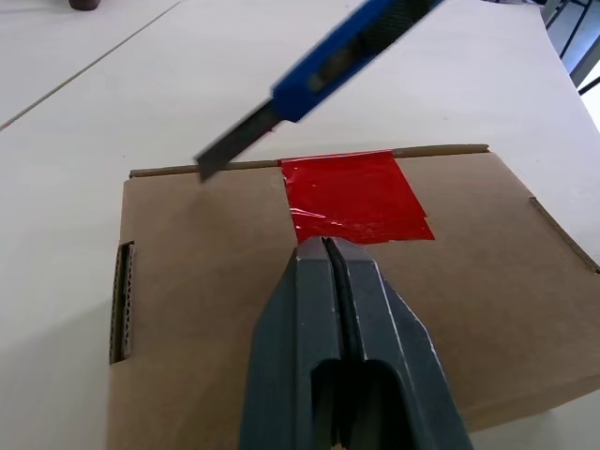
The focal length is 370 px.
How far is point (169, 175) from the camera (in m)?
0.132
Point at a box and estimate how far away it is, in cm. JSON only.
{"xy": [502, 291], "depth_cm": 10.8}
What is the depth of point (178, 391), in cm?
8.2
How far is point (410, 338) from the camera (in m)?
0.062
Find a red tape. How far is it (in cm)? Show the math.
Pixel: (354, 197)
Edge pixels: (289, 204), (415, 195)
Size in the image = √((415 − 289)² + (204 − 195)²) = 126 px
Physical size ≈ 4.6 cm
Distance from the camera = focal length × physical size / size in the image = 370 × 4.6 / 126 = 13.5 cm
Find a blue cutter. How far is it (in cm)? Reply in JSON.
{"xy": [380, 21], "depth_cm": 9.4}
